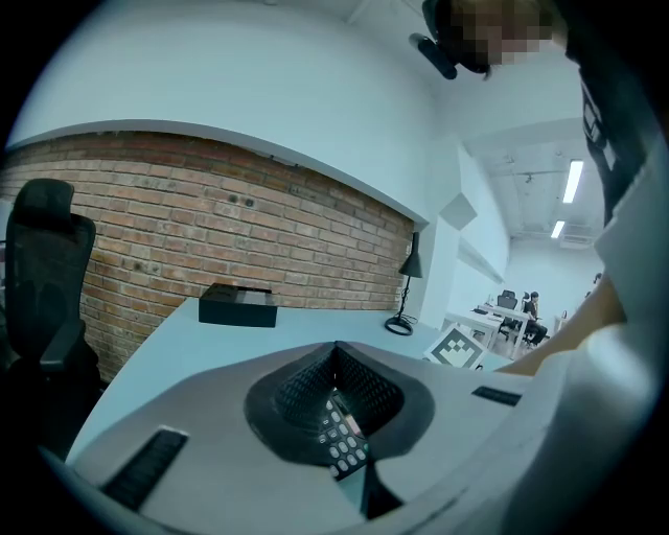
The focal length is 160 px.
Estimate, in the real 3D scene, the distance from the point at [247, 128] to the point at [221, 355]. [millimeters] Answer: 731 millimeters
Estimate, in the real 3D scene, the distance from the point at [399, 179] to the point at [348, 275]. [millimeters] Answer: 624 millimeters
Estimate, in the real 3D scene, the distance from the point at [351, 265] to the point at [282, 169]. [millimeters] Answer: 595 millimeters
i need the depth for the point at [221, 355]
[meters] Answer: 0.291 meters
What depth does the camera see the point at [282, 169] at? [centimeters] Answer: 63.4 centimeters
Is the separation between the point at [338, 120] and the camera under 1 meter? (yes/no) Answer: yes
